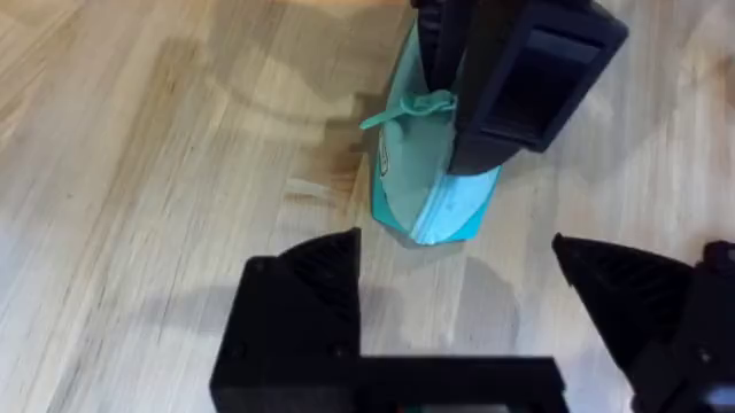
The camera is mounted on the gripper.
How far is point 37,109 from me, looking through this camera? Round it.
It's 0.29 metres away.

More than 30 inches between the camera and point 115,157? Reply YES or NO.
NO

